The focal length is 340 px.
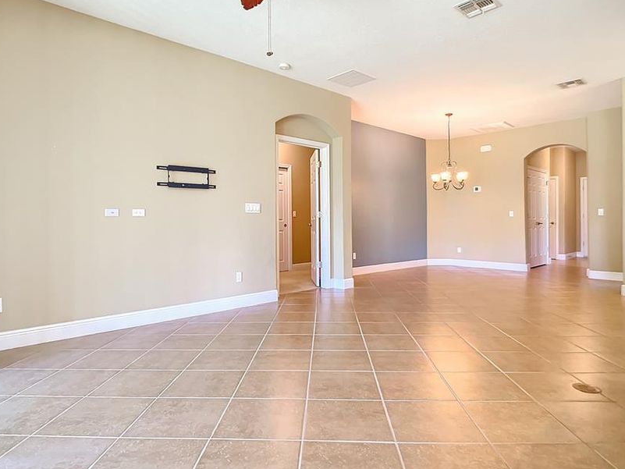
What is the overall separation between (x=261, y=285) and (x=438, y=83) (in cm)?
376

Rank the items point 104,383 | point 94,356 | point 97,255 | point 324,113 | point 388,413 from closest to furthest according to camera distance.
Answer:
point 388,413 < point 104,383 < point 94,356 < point 97,255 < point 324,113

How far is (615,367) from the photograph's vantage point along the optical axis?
2.47 m

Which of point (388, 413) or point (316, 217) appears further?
point (316, 217)

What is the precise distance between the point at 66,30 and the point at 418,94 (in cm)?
446

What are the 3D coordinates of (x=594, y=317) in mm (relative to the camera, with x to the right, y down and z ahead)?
(3058, 895, 3686)

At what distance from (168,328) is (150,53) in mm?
2897

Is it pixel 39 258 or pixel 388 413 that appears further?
pixel 39 258

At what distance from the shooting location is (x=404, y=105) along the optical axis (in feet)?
18.5

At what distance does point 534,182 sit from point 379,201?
155 inches

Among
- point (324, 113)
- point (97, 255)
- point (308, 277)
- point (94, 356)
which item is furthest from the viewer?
point (308, 277)

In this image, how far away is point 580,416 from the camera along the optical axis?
187cm

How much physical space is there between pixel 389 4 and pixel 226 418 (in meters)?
3.42

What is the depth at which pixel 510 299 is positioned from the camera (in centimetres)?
463

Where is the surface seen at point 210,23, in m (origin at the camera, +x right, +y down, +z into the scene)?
(-1.01, -2.09, 3.21)

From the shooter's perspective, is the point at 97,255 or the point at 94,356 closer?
the point at 94,356

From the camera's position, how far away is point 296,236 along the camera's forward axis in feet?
25.1

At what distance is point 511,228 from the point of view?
7338 mm

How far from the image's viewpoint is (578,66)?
13.6ft

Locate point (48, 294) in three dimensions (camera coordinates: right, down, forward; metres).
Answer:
(-2.37, 0.53, 3.06)

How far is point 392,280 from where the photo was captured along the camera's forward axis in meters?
6.14

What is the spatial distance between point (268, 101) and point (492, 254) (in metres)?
6.11

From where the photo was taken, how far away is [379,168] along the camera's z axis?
7.09 m
